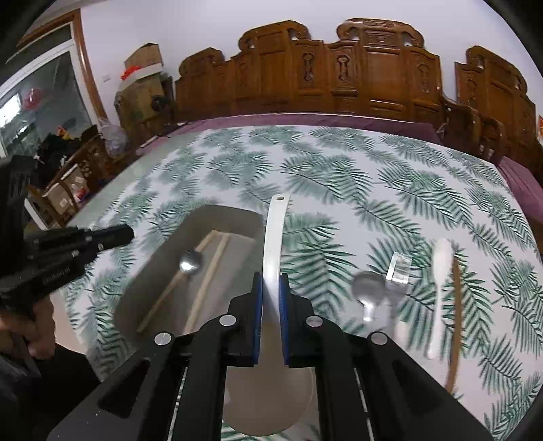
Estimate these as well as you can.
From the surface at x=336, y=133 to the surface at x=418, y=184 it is 301mm.
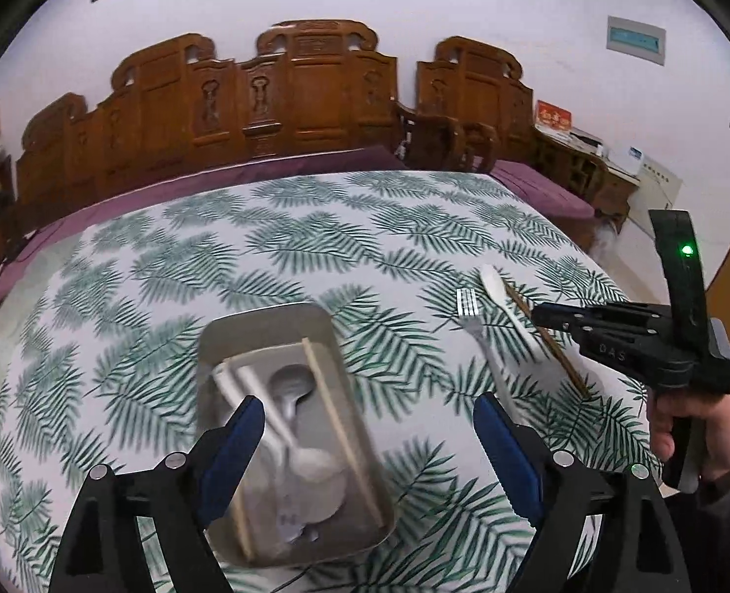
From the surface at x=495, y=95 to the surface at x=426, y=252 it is 1381mm.
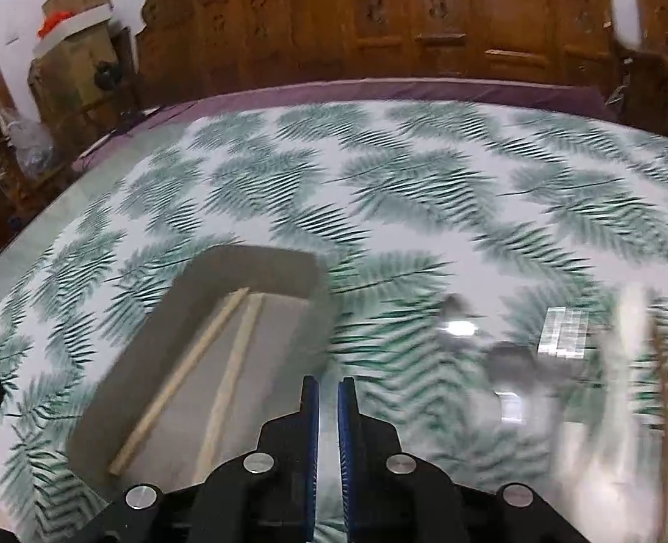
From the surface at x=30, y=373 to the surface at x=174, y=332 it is 225mm.
